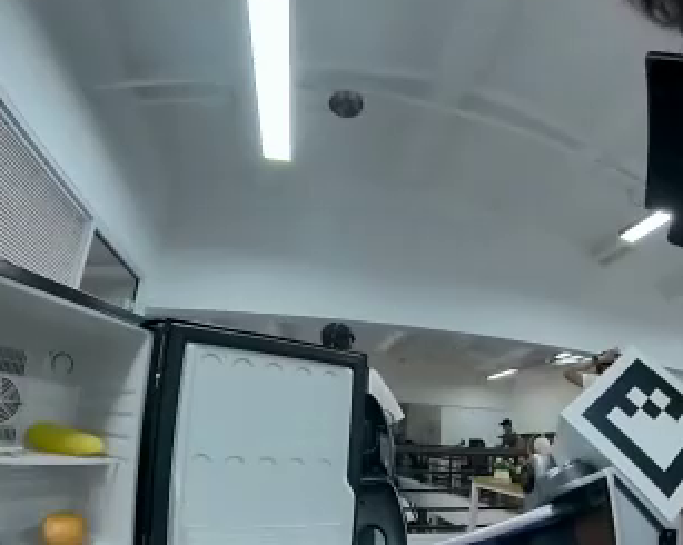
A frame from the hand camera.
The extra depth of the point at (303,314) over the point at (350,103) is 1.10 meters.
The depth at the point at (116,150) is 2.41 meters.
The range from the camera to the fridge at (18,454) is 0.30 meters.
Looking at the point at (592,450) and the point at (448,192), the camera sits closer to the point at (592,450).
From the lens, the point at (414,232) is about 3.64 meters away.
In camera coordinates, the point at (54,359) has a depth of 0.51 meters.
The estimated distance from the fridge at (18,454) to the point at (54,359) is 0.25 meters.
